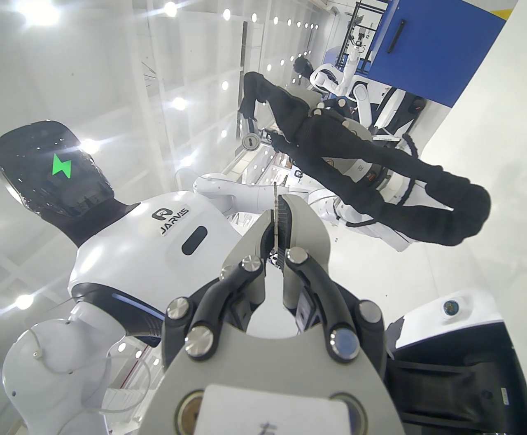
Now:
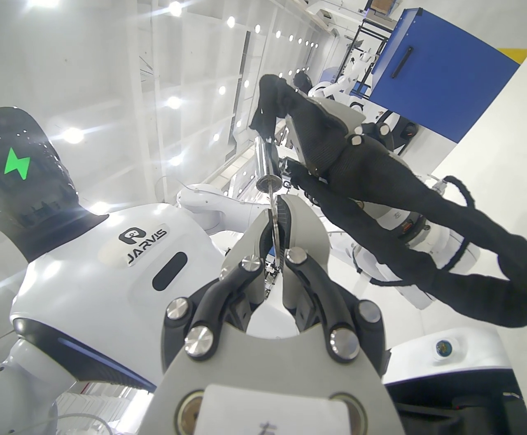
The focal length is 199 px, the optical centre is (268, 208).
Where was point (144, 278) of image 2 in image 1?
[175, 245]
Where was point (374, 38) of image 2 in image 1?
[374, 13]
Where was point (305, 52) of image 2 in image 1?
[305, 35]
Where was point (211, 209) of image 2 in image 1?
[224, 193]
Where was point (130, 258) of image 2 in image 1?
[162, 230]
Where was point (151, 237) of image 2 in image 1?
[177, 214]
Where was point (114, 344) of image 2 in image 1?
[156, 295]
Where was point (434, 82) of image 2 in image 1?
[434, 52]
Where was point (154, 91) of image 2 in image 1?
[159, 94]
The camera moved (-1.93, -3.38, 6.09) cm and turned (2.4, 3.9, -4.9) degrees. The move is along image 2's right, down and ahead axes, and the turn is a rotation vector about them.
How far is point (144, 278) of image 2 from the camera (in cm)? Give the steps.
In image 1: (175, 245)
Lens distortion: too large to triangulate
Depth ~ 26.7 cm
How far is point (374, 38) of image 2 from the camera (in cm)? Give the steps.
In image 1: (374, 13)
Lens distortion: too large to triangulate
Depth ~ 393.5 cm
